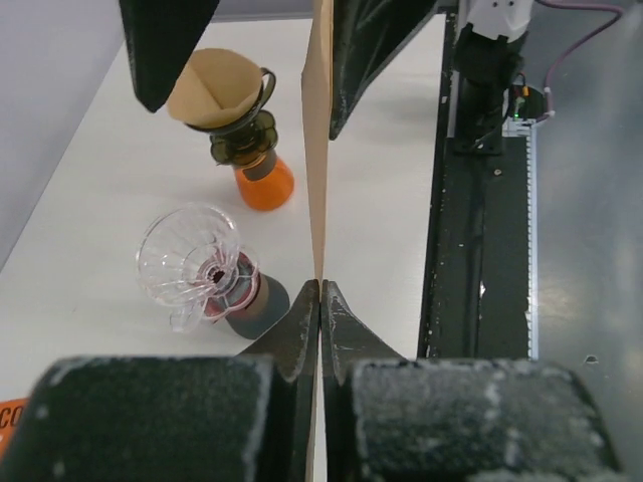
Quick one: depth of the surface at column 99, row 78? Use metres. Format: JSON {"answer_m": 0.842}
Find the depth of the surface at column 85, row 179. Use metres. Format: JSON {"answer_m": 0.722}
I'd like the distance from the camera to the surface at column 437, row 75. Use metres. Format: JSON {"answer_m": 0.677}
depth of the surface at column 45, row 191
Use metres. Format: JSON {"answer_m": 0.728}
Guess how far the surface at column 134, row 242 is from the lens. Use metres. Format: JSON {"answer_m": 0.642}
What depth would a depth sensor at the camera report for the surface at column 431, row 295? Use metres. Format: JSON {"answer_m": 0.522}
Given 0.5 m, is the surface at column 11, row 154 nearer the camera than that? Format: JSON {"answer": false}
